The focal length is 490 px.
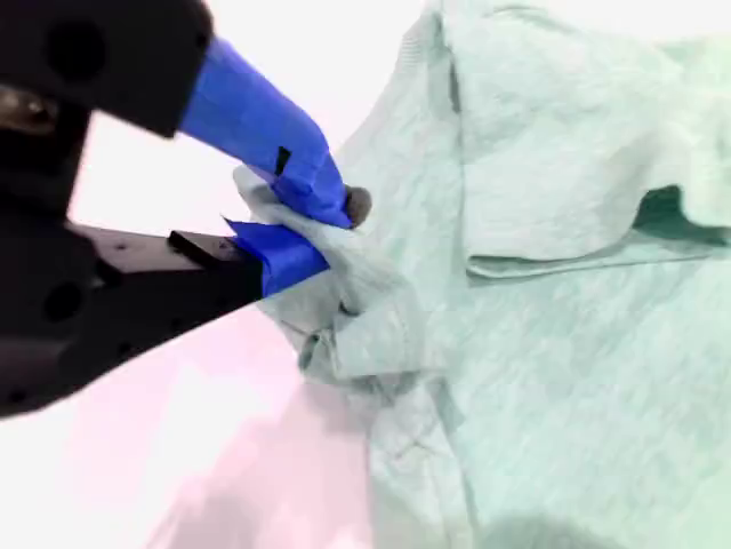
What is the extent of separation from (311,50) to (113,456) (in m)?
0.223

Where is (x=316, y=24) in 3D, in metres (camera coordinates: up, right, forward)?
(0.121, -0.034, 0.230)

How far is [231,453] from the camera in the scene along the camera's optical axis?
0.191m

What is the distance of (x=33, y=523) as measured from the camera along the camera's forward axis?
25.0cm

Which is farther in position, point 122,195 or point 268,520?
point 122,195

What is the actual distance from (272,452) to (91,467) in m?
0.116

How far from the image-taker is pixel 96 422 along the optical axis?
24.3 cm

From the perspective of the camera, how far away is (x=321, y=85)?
0.217 m

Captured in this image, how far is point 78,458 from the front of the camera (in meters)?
0.244

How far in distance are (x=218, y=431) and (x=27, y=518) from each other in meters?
0.143

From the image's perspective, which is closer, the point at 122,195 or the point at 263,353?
the point at 263,353

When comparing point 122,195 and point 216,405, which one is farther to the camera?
point 122,195

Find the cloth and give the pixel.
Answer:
(548, 344)

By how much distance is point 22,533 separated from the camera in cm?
25.2

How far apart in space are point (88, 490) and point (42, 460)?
0.048 meters

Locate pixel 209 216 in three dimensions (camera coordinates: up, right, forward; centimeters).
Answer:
(2.6, -8.9, 24.2)

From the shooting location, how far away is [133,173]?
0.294 meters

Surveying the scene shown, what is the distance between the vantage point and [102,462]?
0.766 ft
